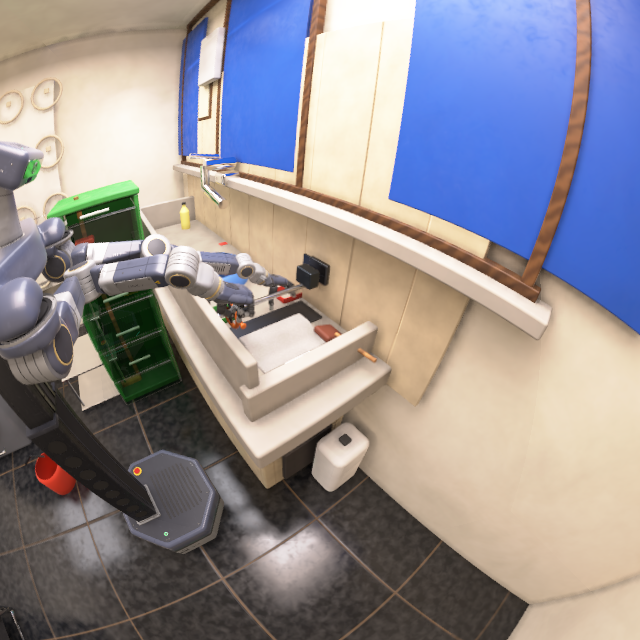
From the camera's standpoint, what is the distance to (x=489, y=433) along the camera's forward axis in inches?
30.17

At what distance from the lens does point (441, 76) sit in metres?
0.47

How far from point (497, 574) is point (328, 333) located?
1.60m

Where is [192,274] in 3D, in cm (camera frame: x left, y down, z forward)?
(24.4, -8.7, 49.8)

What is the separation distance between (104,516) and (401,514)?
5.545ft

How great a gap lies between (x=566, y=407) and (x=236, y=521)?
1.51m

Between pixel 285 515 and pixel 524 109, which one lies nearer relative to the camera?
pixel 524 109

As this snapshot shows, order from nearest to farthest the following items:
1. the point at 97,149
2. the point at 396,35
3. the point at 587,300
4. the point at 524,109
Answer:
the point at 524,109 < the point at 587,300 < the point at 396,35 < the point at 97,149

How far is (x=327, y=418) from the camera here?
825mm

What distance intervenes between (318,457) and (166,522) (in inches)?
31.42

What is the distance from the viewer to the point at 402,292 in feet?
2.76

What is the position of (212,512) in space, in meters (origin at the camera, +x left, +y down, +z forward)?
(0.495, 0.887, 1.024)

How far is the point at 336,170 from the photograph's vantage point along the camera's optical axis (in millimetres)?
856

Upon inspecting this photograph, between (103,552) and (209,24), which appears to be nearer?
(103,552)

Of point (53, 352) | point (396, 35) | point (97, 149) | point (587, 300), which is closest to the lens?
point (53, 352)

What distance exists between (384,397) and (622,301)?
3.072ft

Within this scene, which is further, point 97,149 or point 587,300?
point 97,149

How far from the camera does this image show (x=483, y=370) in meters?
0.73

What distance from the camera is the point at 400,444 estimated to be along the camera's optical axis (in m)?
1.15

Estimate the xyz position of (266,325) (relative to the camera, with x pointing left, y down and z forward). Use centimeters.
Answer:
(20.7, 2.1, 107.8)

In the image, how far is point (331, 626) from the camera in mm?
749

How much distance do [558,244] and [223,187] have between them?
66.67 inches

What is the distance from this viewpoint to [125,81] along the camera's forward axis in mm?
1319
